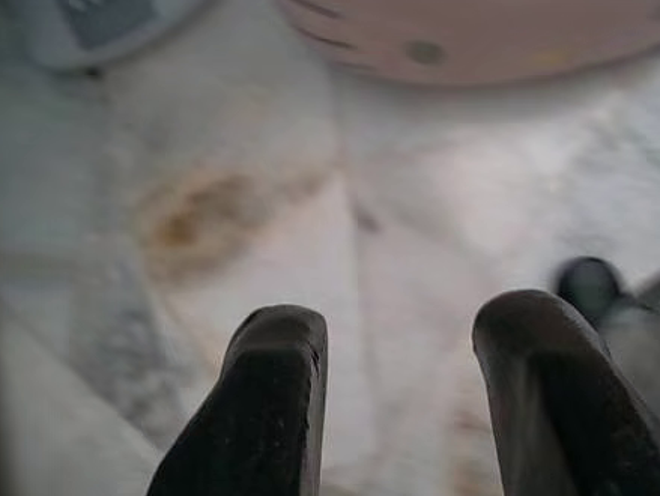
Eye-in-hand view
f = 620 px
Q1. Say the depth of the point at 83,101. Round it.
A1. Approx. 79 cm

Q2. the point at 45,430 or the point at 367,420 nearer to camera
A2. The point at 367,420

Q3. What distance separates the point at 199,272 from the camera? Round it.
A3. Approx. 68 cm

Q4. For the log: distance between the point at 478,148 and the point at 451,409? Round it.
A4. Approx. 26 cm

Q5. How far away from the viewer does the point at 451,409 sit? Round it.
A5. Approx. 60 cm

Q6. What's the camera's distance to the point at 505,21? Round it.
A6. Approx. 43 cm

